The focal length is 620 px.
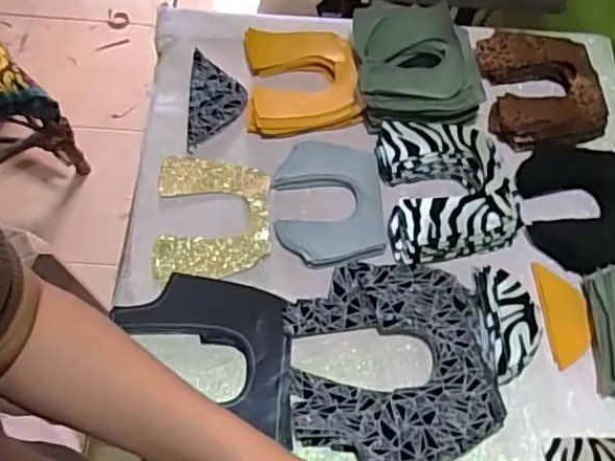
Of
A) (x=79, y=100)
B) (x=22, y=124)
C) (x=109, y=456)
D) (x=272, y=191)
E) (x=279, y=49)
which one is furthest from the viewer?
(x=79, y=100)

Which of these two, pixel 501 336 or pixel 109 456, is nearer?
pixel 109 456

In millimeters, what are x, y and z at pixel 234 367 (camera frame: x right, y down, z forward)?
(-71, 132, 600)

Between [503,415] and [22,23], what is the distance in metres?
1.706

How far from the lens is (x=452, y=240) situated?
64.1cm

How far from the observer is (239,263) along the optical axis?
0.654 meters

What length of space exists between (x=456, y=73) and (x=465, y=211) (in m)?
0.186

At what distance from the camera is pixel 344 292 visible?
629 mm

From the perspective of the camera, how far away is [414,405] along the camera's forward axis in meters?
0.566

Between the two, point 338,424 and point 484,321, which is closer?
point 338,424

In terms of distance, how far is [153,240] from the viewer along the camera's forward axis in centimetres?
65.4

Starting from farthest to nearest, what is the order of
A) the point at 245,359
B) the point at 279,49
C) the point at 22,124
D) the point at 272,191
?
the point at 22,124 → the point at 279,49 → the point at 272,191 → the point at 245,359

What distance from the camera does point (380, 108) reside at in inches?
28.48

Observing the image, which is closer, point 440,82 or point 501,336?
point 501,336

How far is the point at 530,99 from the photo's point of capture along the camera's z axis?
77.6cm

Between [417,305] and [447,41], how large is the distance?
0.337m

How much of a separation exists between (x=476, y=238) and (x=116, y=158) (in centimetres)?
114.7

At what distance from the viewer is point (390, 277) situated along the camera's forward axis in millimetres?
624

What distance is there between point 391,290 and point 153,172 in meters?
0.297

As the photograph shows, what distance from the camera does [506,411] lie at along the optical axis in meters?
0.576

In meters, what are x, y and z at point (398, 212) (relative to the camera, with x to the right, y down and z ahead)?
(0.096, -0.019, 0.661)

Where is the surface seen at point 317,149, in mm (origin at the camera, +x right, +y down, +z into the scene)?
(12, -91, 702)

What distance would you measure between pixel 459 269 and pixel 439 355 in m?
0.122
